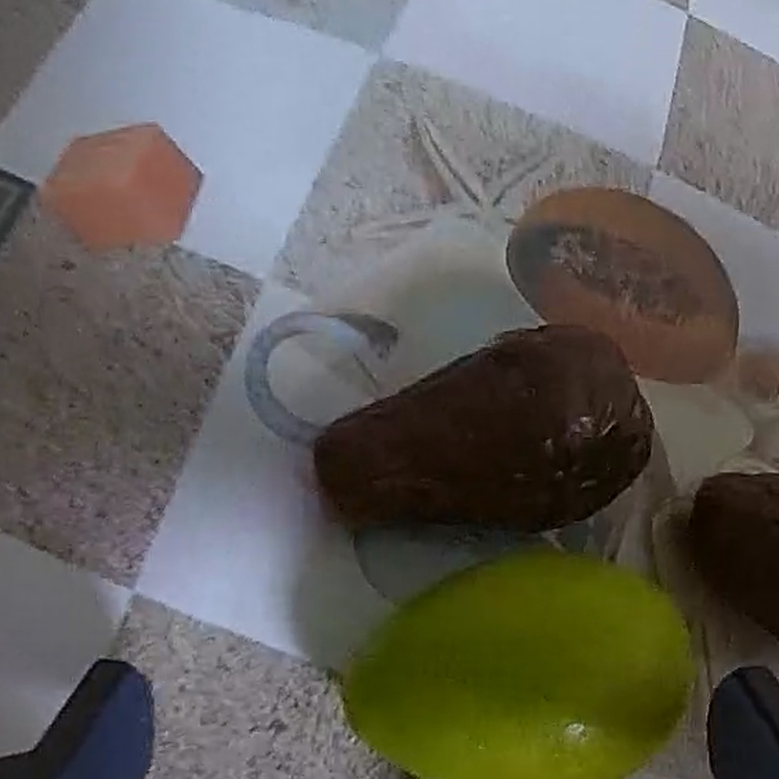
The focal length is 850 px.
I'm wondering whether the dark wrinkled fruit at <535, 430> is less wide than 5 centimetres. (yes/no)
yes
Estimate the true distance between the green mango at <535, 673> and the dark wrinkled fruit at <535, 430>. Use centimeters. Just the number.
3.7
How long is the dark wrinkled fruit at <535, 430> please, in centimeters? Just the number.
5.2
